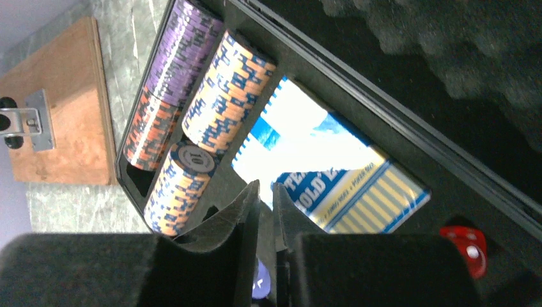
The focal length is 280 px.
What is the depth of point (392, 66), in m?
0.12
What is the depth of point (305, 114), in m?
0.14
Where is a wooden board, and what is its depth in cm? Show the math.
Location: (62, 70)
Endpoints: (46, 45), (66, 183)
Size in pixels = √((66 - 46)² + (183 - 45)²) = 139 px
Real size ≈ 21.7 cm
Distance = focal length · real size / size in pixels = 280 · 21.7 / 139 = 43.7 cm
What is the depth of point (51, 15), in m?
0.42
